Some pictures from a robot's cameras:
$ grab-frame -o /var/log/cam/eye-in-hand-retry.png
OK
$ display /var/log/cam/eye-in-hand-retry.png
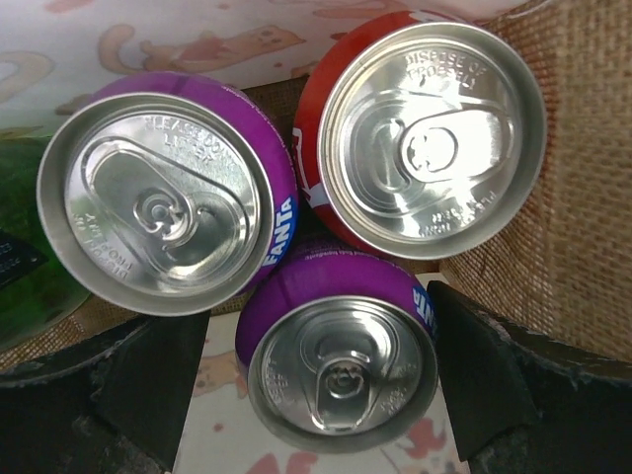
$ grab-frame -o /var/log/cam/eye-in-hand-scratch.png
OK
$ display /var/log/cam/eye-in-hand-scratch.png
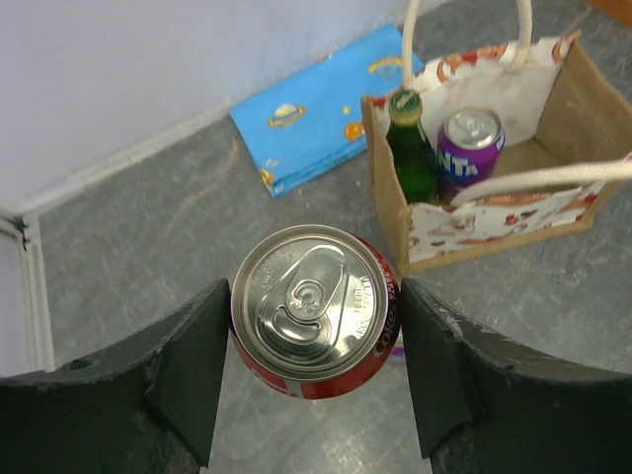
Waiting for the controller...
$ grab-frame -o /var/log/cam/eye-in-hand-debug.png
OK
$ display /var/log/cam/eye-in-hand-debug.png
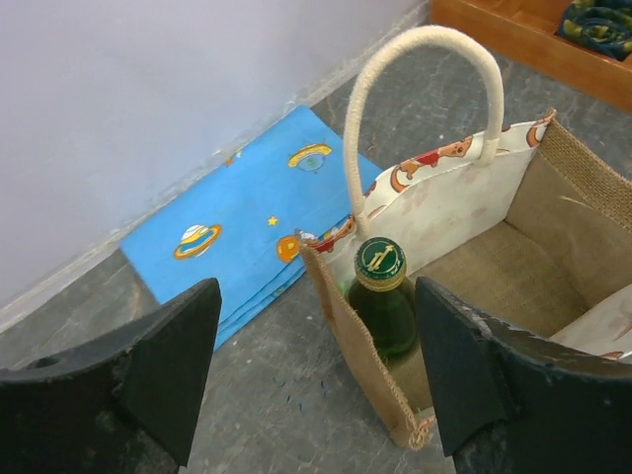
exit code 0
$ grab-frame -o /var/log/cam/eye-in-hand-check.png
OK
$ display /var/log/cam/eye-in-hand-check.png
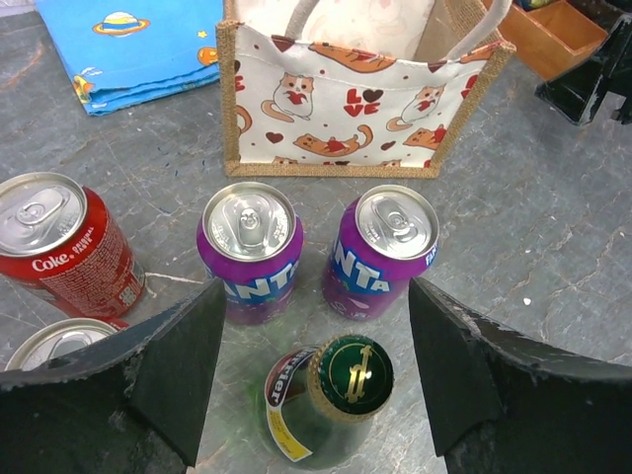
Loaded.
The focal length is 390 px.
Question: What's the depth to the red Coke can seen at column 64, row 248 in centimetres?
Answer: 20.7

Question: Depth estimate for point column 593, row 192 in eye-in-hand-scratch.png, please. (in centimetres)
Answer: 37.2

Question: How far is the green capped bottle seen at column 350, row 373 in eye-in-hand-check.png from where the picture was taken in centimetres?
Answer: 12.1

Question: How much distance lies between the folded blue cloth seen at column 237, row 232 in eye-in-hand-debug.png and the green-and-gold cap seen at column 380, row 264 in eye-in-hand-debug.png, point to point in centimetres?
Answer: 26.4

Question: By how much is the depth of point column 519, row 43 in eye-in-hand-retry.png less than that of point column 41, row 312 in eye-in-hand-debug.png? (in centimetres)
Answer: 34.6

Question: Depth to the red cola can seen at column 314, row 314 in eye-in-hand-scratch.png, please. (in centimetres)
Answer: 12.8

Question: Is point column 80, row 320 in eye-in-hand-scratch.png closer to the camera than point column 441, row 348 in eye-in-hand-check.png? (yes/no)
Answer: no

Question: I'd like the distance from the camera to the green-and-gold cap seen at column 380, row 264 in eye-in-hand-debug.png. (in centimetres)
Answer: 20.3

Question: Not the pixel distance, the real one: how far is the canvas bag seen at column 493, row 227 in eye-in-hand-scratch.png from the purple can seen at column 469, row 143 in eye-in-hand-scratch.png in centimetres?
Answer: 8.5

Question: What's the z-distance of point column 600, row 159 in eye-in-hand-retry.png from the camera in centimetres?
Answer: 7.6

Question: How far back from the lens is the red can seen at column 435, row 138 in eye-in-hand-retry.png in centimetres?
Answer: 8.8

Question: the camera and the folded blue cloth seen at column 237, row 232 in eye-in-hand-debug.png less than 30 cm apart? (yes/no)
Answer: no

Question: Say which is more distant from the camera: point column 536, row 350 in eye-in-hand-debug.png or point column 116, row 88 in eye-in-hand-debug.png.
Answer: point column 116, row 88 in eye-in-hand-debug.png

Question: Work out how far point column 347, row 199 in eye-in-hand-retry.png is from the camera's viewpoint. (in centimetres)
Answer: 9.3

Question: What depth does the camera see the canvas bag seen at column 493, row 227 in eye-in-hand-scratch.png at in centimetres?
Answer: 35.7

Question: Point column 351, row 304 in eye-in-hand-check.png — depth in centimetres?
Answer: 29.1

